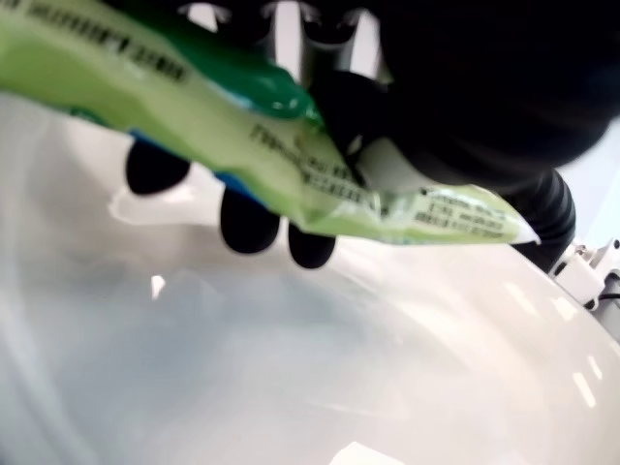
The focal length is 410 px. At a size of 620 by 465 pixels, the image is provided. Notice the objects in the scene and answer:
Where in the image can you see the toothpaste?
(292,160)

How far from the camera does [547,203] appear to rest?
19.7 centimetres
